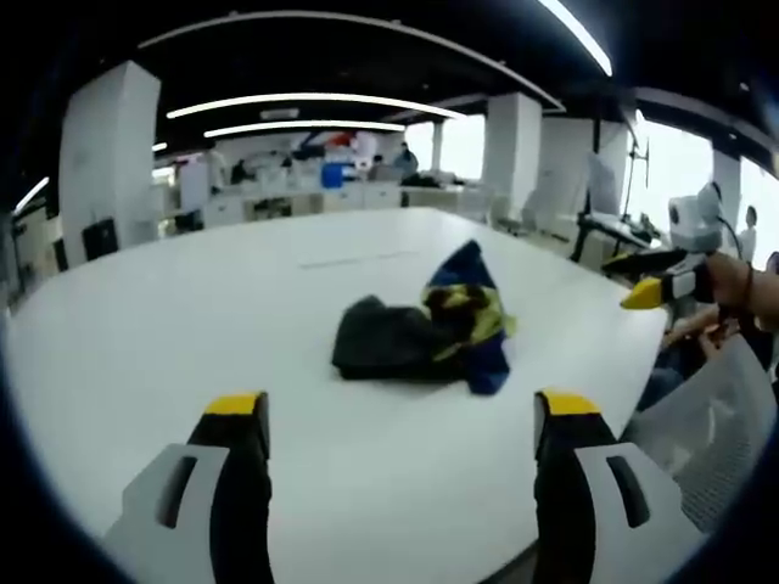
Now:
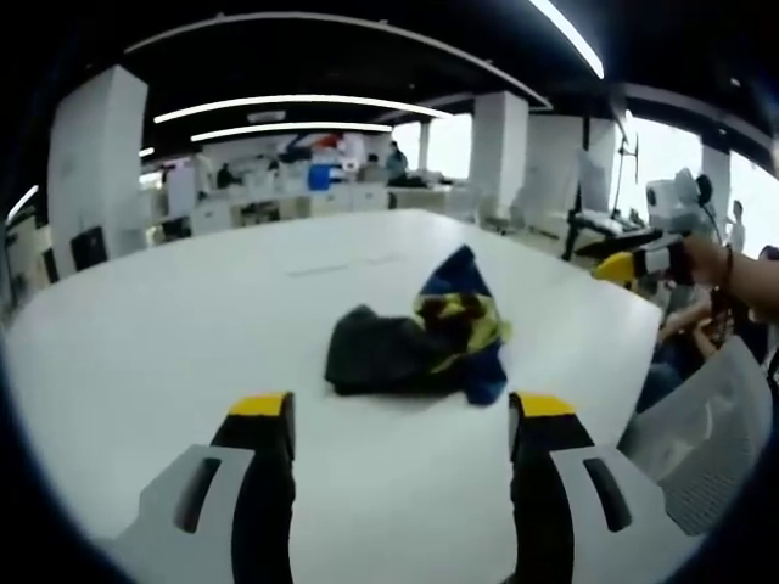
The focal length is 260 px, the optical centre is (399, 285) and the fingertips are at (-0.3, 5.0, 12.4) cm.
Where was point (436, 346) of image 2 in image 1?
[440, 335]
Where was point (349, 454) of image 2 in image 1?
[351, 437]
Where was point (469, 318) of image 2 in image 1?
[473, 308]
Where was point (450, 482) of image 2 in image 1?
[450, 469]
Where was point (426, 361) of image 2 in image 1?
[430, 349]
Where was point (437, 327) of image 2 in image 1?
[442, 317]
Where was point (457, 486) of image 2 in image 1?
[456, 473]
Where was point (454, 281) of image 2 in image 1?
[461, 274]
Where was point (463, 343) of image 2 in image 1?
[466, 333]
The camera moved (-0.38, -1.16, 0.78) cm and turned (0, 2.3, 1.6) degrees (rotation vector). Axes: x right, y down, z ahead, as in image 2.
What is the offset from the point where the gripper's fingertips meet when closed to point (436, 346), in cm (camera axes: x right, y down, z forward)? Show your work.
Match in image 1: (440, 335)
Lens distortion: too large to triangulate
Depth ≈ 25.0 cm
Right of the camera ≈ 3.7 cm
Down from the camera ≈ 6.1 cm
Offset = (right, down, depth) - fingertips = (3.7, 6.1, 25.0) - (-0.3, 5.0, 12.4) = (4.0, 1.1, 12.6) cm
Between the fingers? no
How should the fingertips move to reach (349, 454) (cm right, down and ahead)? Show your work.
Match in image 1: (351, 437)
Lens distortion: too large to triangulate
Depth ≈ 18.2 cm
Right of the camera ≈ -4.2 cm
Down from the camera ≈ 14.3 cm
Offset = (right, down, depth) - fingertips = (-4.2, 14.3, 18.2) - (-0.3, 5.0, 12.4) = (-3.9, 9.3, 5.8) cm
Between the fingers? no
